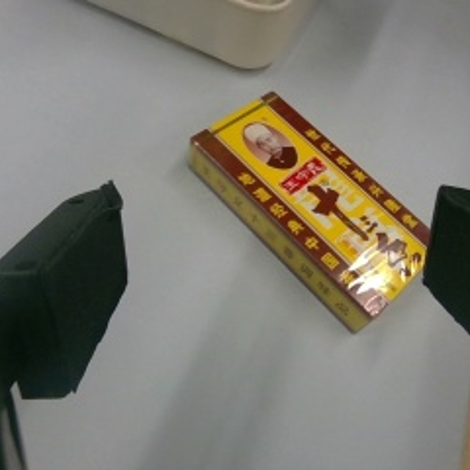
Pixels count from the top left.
In reality, the red-and-yellow seasoning box is 6.1 cm wide.
In this photo, of the white two-compartment container and the red-and-yellow seasoning box, the one closer to the camera is the red-and-yellow seasoning box.
The real-world distance between the red-and-yellow seasoning box located at (326, 216) and the white two-compartment container located at (241, 30) is approximately 12.2 cm.
At full length, the red-and-yellow seasoning box measures close to 11.8 cm.
